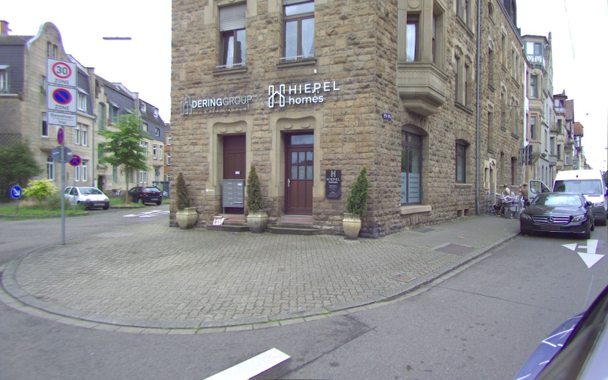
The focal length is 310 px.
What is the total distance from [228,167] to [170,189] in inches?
83.5

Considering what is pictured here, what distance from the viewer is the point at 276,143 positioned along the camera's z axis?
9696 millimetres

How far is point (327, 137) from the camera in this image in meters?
9.15

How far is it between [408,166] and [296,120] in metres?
6.04

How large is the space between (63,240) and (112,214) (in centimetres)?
970

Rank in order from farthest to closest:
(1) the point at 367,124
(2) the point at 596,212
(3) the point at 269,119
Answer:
(2) the point at 596,212
(3) the point at 269,119
(1) the point at 367,124

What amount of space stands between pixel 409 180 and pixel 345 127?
3491 mm

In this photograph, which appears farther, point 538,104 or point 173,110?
point 538,104

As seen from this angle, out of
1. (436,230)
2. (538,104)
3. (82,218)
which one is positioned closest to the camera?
(436,230)

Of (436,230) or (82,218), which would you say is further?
(82,218)

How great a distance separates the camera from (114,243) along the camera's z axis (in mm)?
7983

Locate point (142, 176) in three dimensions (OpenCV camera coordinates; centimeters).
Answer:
(-2268, -132, 4542)

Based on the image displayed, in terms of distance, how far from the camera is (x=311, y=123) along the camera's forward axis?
9.40m

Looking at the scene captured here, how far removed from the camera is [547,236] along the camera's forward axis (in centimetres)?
1018

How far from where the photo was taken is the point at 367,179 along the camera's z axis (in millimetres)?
8565

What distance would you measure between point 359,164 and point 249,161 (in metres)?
3.46

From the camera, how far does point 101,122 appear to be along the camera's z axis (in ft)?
119

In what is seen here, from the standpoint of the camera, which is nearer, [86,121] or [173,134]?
[173,134]

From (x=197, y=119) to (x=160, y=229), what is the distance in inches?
145

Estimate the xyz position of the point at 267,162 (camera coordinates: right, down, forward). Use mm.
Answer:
(-1016, -722, 9742)

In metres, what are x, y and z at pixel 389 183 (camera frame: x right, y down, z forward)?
(2.64, -0.08, 9.26)

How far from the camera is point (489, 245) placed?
27.1 ft

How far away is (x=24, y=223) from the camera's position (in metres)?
12.9
